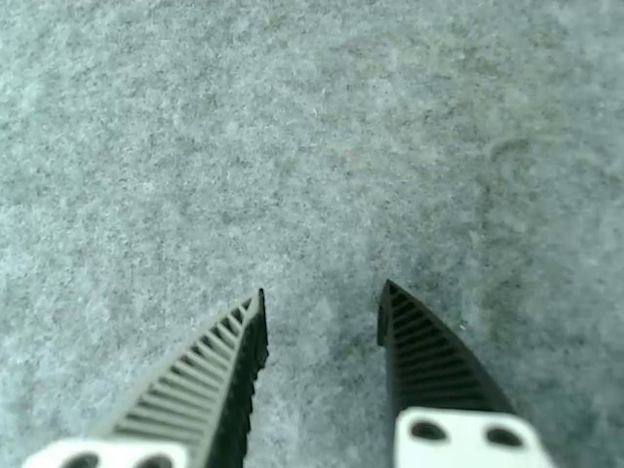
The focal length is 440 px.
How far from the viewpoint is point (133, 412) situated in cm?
8.3

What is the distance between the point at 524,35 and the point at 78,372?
187 millimetres

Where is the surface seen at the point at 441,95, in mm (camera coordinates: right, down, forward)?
(44, -47, 149)

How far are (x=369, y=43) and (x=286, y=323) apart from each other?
10.3cm

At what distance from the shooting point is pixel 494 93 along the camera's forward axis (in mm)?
145

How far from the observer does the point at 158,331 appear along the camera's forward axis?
0.15 m

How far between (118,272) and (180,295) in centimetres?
2.6

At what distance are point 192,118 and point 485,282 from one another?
0.384 ft

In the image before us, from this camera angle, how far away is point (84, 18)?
188mm

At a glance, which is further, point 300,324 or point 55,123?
point 55,123

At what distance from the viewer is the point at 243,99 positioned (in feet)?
0.54

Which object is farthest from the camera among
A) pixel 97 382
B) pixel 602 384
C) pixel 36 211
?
pixel 36 211

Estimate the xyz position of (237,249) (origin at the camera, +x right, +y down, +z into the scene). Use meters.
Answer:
(-0.024, 0.005, 0.149)

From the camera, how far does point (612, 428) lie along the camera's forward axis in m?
0.12

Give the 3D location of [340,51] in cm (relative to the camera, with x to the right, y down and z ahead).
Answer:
(1.2, -6.7, 16.0)

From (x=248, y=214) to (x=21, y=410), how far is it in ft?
0.33

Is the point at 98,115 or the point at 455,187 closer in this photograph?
the point at 455,187

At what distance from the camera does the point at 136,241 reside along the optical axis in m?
0.16

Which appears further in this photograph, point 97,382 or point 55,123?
point 55,123

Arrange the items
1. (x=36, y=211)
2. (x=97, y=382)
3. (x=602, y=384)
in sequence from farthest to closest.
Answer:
1. (x=36, y=211)
2. (x=97, y=382)
3. (x=602, y=384)

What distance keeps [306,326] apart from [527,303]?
6.5 cm

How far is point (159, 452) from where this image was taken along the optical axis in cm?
6.9

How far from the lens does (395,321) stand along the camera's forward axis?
10.7 centimetres
